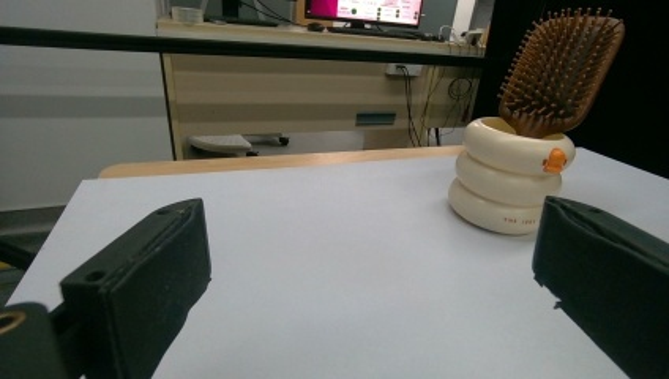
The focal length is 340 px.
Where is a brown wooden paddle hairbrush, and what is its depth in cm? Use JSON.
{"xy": [567, 51], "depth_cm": 32.7}
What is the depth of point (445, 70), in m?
1.626
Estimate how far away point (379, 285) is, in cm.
26.3
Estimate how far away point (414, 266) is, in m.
0.288
